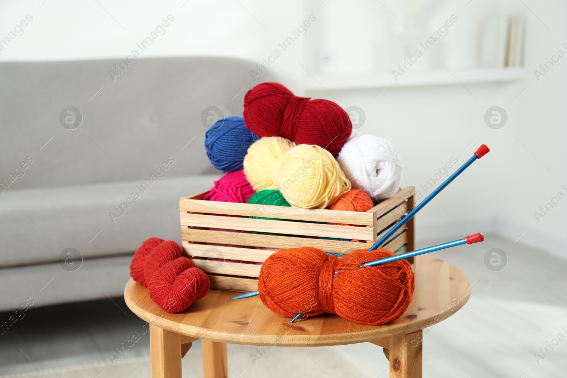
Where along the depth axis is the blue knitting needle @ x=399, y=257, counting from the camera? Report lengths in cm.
The blue knitting needle @ x=399, y=257 sits about 86.5 cm away.

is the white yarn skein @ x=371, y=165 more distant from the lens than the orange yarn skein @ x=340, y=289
Yes.

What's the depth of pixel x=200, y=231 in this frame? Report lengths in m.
Estimated at 1.017 m.

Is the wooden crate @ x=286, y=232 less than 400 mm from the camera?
No.

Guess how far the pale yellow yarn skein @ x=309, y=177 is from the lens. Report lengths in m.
I'd estimate 0.951 m.

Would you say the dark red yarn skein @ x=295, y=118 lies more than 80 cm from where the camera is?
Yes.

